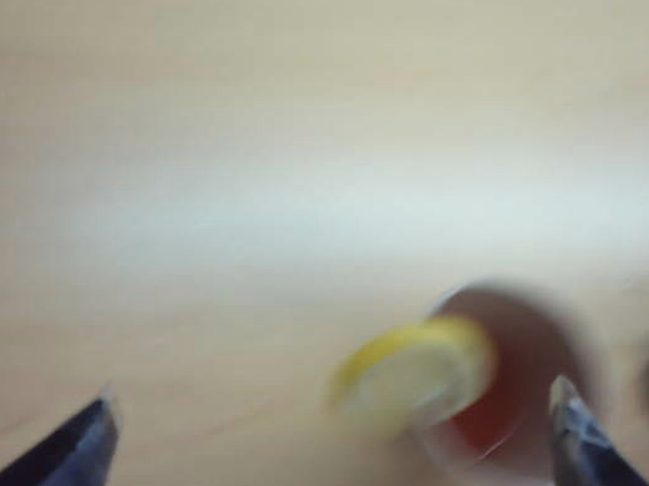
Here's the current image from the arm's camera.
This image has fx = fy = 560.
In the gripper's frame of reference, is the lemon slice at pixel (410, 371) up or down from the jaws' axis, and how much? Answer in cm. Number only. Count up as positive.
-5.9
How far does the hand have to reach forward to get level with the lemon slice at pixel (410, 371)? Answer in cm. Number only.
6.8
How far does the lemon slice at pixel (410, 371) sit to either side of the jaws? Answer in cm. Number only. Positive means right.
1.7
